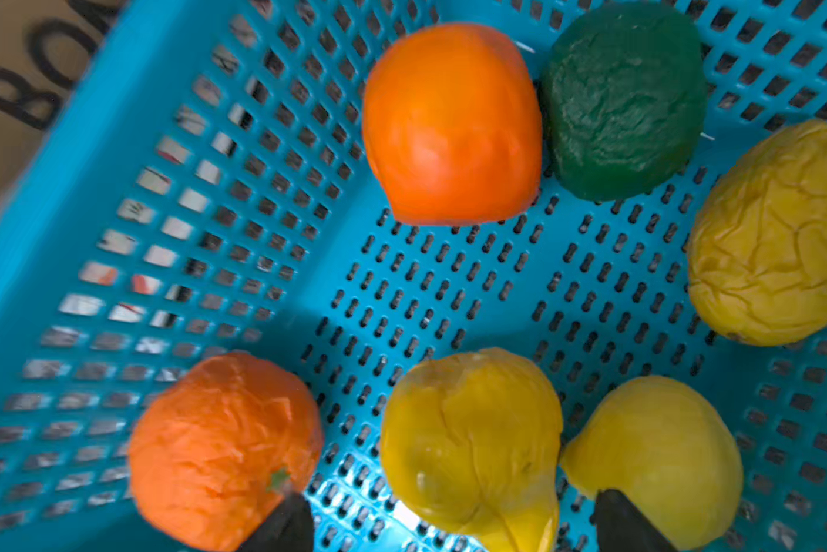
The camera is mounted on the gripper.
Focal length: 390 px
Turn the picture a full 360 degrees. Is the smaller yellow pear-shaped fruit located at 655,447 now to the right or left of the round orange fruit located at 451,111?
right
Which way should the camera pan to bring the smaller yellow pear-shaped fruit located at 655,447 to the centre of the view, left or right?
right
